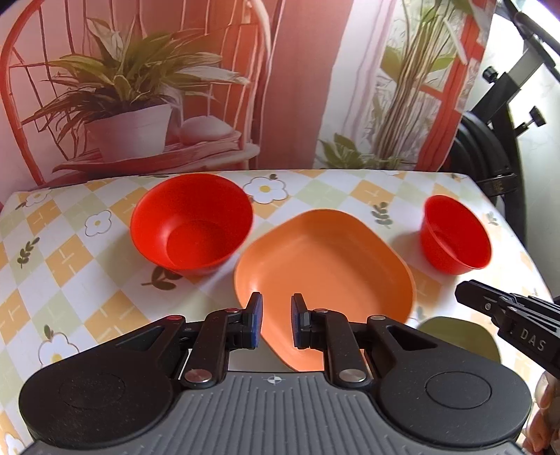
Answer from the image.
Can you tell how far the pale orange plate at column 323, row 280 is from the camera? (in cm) About 26 centimetres.
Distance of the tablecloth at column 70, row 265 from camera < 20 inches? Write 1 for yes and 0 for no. 1
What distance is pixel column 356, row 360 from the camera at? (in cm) About 7 centimetres.
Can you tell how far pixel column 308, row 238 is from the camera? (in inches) About 11 inches.
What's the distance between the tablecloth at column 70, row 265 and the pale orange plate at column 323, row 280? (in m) About 0.29 metres.
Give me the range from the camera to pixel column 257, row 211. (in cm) About 32 centimetres.
